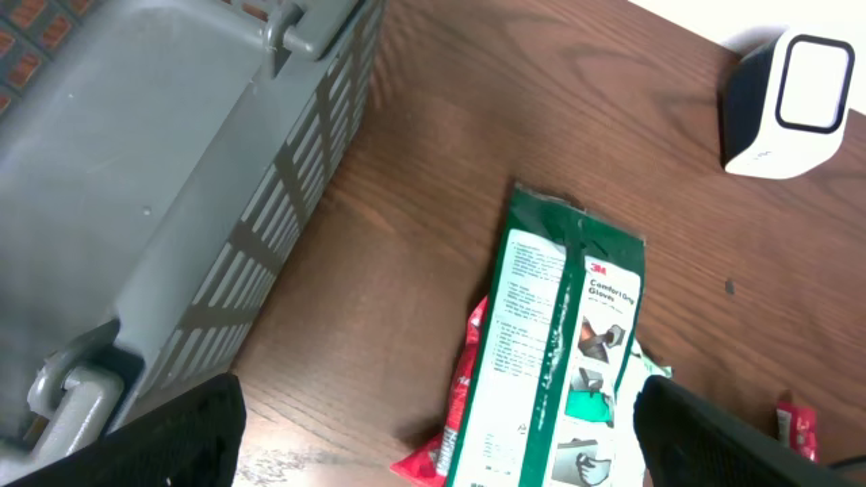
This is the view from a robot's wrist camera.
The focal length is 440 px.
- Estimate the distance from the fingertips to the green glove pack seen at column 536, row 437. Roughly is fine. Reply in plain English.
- The separation between the fingertips and the green glove pack seen at column 536, row 437 measures 27 cm.
